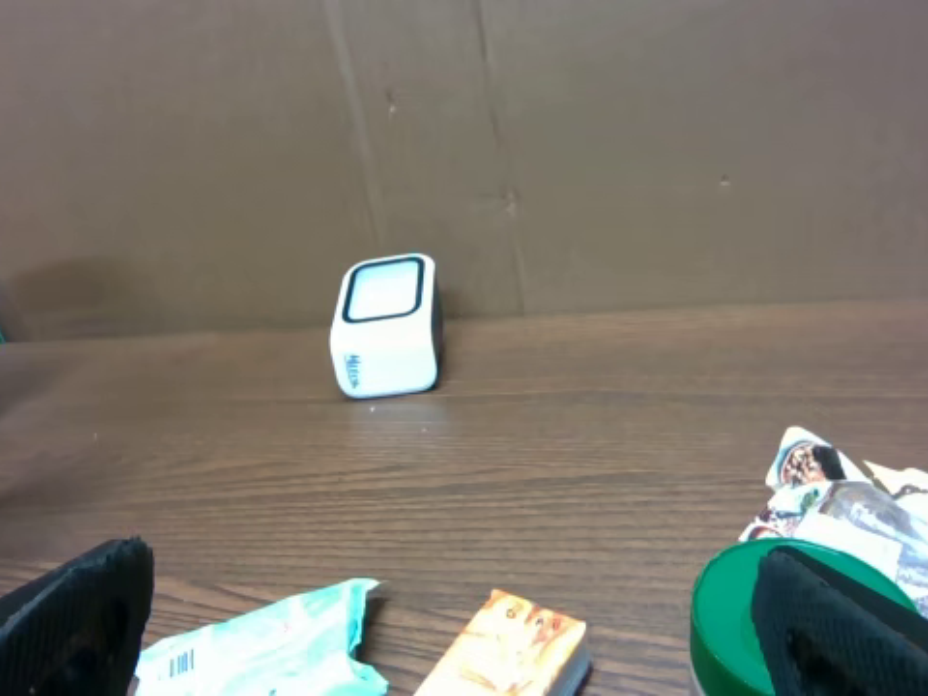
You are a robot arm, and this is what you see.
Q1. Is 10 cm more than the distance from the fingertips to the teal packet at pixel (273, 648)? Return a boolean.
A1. false

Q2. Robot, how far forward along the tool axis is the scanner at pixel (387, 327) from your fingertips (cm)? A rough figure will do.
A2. 42 cm in the pointing direction.

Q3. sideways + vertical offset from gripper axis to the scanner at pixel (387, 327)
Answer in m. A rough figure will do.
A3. To line the gripper up with the scanner at pixel (387, 327) in its own frame, it should move 0.06 m left and 0.14 m down.

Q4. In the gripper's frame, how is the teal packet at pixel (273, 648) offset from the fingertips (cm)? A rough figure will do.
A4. Shift 9 cm left, 18 cm down and 14 cm forward.

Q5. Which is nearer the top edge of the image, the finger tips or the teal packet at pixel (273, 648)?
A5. The finger tips are closer to the top edge than the teal packet at pixel (273, 648).

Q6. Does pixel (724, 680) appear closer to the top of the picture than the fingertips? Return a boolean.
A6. False.

